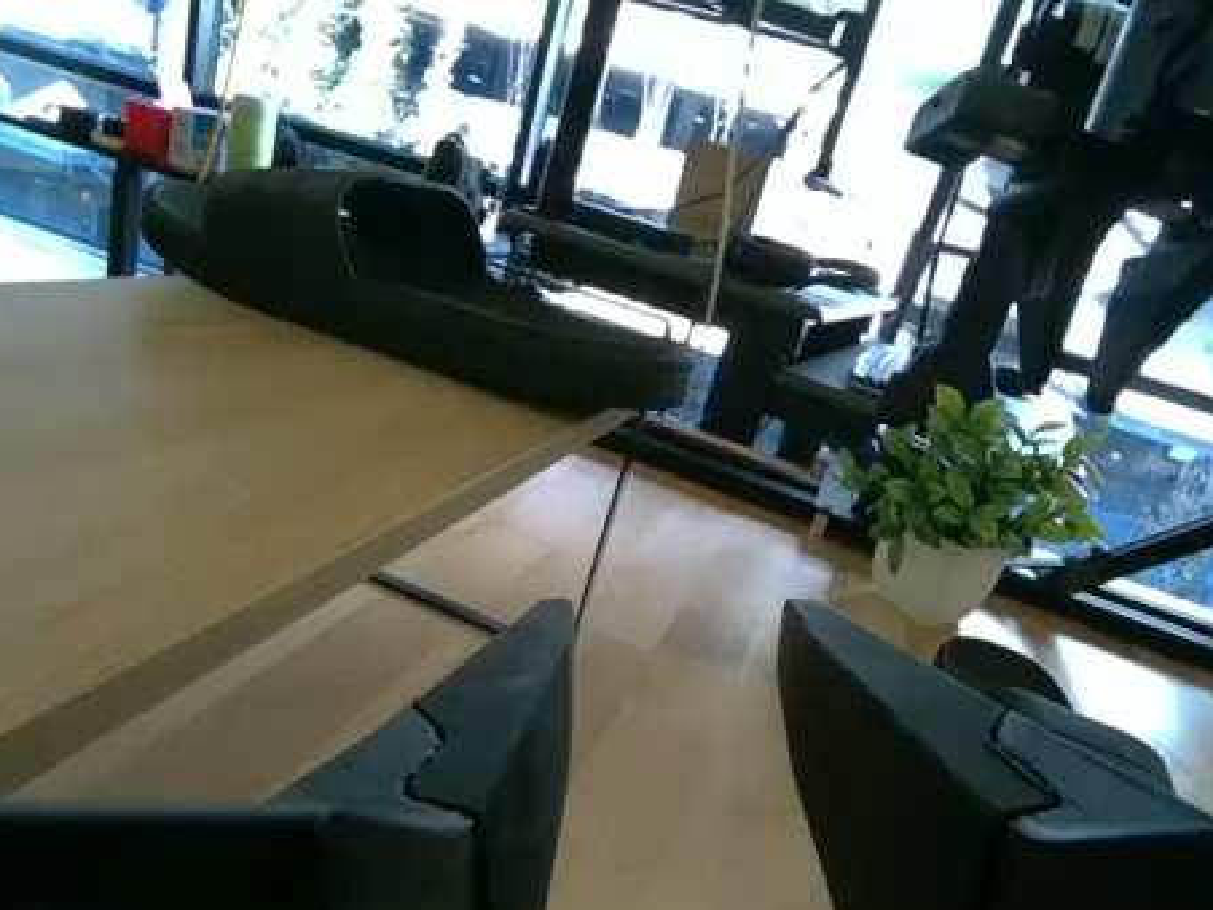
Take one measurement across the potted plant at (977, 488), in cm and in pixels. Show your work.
Real size ~ 11.3 cm
Edge pixels: (929, 408), (1016, 553)
Size in pixels = sqrt((1016 - 929)**2 + (553 - 408)**2) = 169 px
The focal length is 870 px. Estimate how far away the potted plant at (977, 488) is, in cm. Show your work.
Depth = focal length * real size / size in pixels = 870 * 11.3 / 169 = 58.2 cm
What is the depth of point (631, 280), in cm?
115.1
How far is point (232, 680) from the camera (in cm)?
37.2
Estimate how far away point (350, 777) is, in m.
0.062
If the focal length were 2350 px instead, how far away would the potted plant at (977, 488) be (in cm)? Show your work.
Depth = focal length * real size / size in pixels = 2350 * 11.3 / 169 = 157.1 cm
